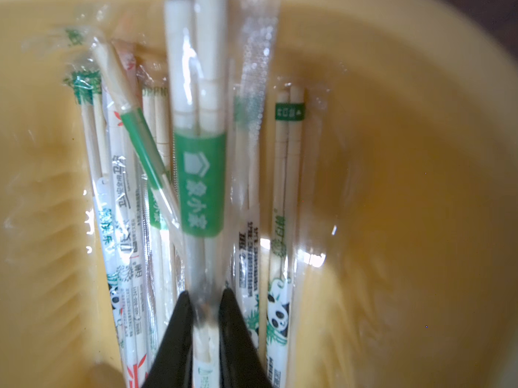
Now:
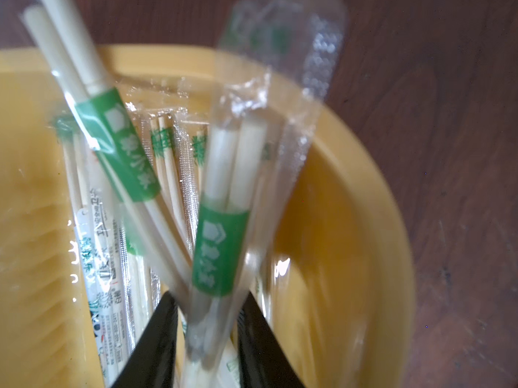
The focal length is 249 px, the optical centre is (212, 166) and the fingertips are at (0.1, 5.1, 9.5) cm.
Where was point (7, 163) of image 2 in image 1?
[15, 123]
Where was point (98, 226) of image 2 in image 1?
[120, 197]
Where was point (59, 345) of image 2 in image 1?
[73, 315]
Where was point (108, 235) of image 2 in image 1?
[130, 207]
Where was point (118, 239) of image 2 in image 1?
[141, 211]
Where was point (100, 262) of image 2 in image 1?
[122, 235]
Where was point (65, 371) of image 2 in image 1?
[79, 341]
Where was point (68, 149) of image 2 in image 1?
[87, 111]
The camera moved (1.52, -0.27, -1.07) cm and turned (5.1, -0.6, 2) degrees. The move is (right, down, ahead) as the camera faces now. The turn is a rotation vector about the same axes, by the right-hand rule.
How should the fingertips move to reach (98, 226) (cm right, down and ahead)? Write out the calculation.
Same point in image 1: (120, 197)
Lens distortion: small
Without the rotation = (120, 197) rotated by (-5.1, 0.6, -2) degrees = (123, 223)
Parallax in x = 123 - 98 = 25 px
Pixels from centre = 123 - 212 = -89 px
Depth = (focal length * move right - pixels from centre * move ahead) / parallax = (249 * 1.52 - (-89) * (-1.07)) / 25 = (378.48 - 95.23) / 25 = 283.25 / 25 = 11.3 cm
Right of the camera = (x - centre x) * depth / focal length = (98 - 212) * 11.3 / 249 = -5.2 cm
Down from the camera = (y - centre y) * depth / focal length = (226 - 166) * 11.3 / 249 = 2.7 cm
From the fingertips = (right, down, depth) - fingertips = (-5.2, 2.7, 11.3) - (0.1, 5.1, 9.5) = (-5.3, -2.4, 1.8) cm
Would the fingertips close on that exact spot? no
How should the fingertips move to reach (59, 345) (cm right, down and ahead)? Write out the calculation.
Same point in image 1: (73, 315)
Lens distortion: small
Without the rotation = (73, 315) rotated by (-5.1, 0.6, -2) degrees = (74, 351)
Parallax in x = 74 - 59 = 15 px
Pixels from centre = 74 - 212 = -138 px
Depth = (focal length * move right - pixels from centre * move ahead) / parallax = (249 * 1.52 - (-138) * (-1.07)) / 15 = (378.48 - 147.66) / 15 = 230.82 / 15 = 15.4 cm
Right of the camera: about -9.5 cm
Down from the camera: about 10.4 cm
From the fingertips = (right, down, depth) - fingertips = (-9.5, 10.4, 15.4) - (0.1, 5.1, 9.5) = (-9.6, 5.3, 5.9) cm
Would the fingertips close on that exact spot? no
